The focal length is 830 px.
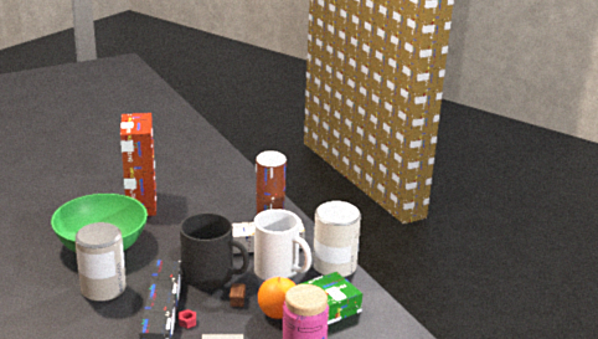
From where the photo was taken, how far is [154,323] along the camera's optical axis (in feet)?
4.008

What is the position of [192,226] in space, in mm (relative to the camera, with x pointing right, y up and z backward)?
(-180, -97, -1397)

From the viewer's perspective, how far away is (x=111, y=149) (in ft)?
5.920

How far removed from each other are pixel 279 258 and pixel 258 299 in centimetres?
10.0

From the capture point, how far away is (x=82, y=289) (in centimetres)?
132.4

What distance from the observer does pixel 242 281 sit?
138.9 centimetres

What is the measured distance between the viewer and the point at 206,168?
5.713 feet

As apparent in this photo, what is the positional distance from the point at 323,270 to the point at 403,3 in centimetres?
165.4

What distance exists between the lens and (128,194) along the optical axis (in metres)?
1.535

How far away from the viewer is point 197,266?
1345 millimetres

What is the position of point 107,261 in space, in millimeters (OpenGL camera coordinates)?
(-302, -145, -1287)

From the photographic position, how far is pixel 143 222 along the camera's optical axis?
4.686ft

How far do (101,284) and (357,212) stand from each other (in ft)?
1.428

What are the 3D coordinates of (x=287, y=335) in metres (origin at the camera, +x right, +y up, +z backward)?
(-0.017, -0.242, -1.205)

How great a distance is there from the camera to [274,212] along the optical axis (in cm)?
141.0
